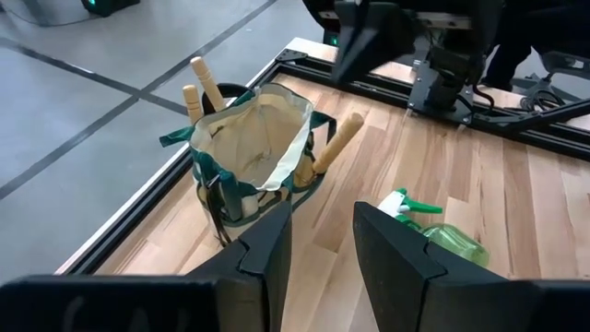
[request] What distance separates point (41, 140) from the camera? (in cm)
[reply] 171.6 centimetres
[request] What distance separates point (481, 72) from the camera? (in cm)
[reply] 53.8 centimetres
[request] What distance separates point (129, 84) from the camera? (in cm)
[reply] 213.6 centimetres
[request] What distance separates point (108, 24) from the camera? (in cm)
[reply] 276.5 centimetres
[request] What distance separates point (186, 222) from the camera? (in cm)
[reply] 43.6 centimetres
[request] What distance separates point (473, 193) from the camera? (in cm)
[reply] 49.9 centimetres
